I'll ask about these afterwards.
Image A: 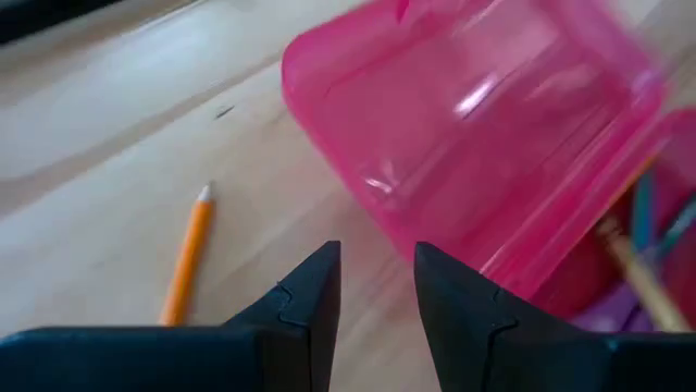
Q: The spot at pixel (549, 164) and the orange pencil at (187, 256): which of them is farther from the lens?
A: The spot at pixel (549, 164)
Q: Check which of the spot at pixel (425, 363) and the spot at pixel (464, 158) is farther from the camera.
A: The spot at pixel (464, 158)
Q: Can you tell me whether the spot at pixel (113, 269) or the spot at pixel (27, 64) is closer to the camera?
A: The spot at pixel (113, 269)
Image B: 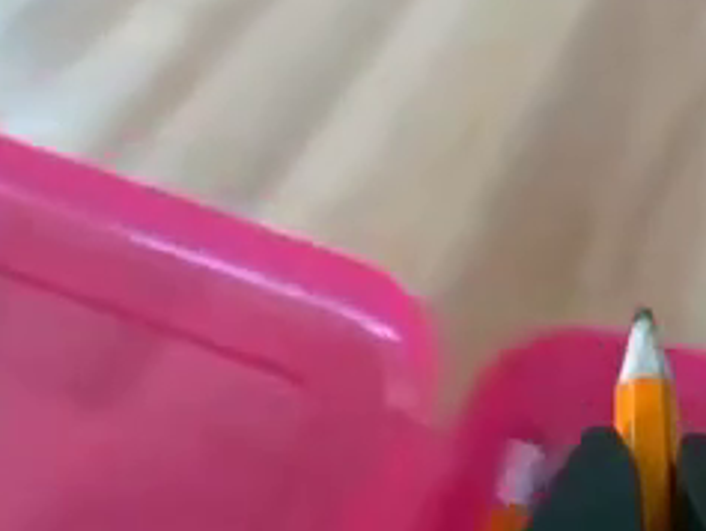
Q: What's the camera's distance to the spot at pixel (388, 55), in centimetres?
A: Approximately 33.1 cm
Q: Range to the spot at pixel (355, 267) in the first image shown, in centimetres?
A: Approximately 17.6 cm
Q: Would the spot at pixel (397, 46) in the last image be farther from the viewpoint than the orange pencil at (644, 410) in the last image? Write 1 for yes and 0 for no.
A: 1
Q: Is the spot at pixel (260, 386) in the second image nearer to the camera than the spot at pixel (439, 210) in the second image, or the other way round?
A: The spot at pixel (260, 386) in the second image
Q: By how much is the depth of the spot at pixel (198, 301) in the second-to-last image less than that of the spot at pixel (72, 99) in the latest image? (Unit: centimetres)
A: 17.0 cm
